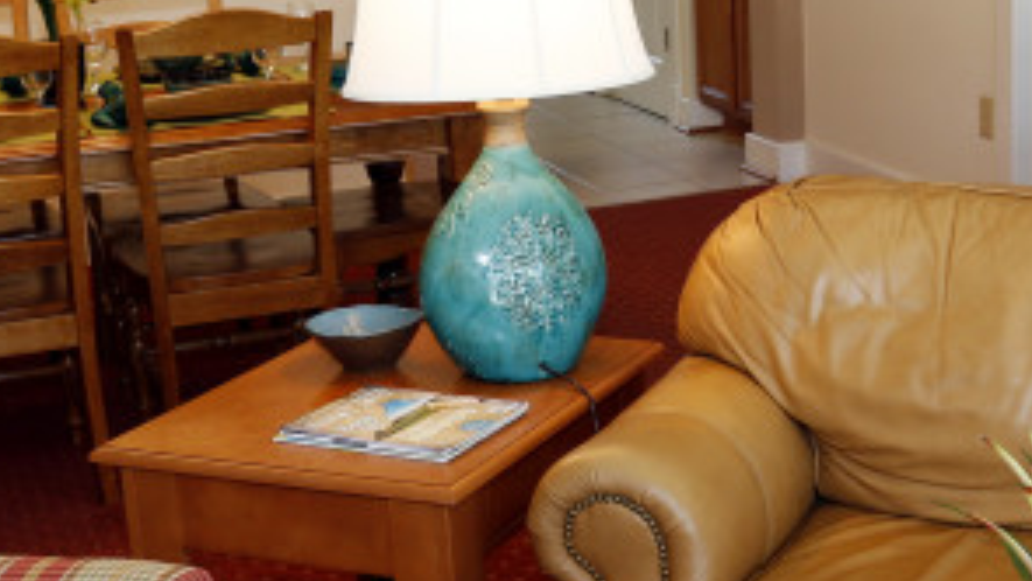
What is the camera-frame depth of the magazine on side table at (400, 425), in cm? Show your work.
Edge pixels: (273, 439), (528, 406)
Physical span across the line of sight ~ 34.8 cm
Span in pixels = sqrt((528 - 273)**2 + (439 - 406)**2) = 257 px
Focal length ~ 1970 px
Distance = focal length * physical span / span in pixels = 1970 * 34.8 / 257 = 266.8 cm
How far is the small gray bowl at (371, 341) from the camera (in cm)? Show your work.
Edge pixels: (304, 325), (422, 325)
Physical span across the line of sight ~ 17.4 cm
Span in pixels = 422 - 304 = 118 px
Distance = focal length * physical span / span in pixels = 1970 * 17.4 / 118 = 290.5 cm
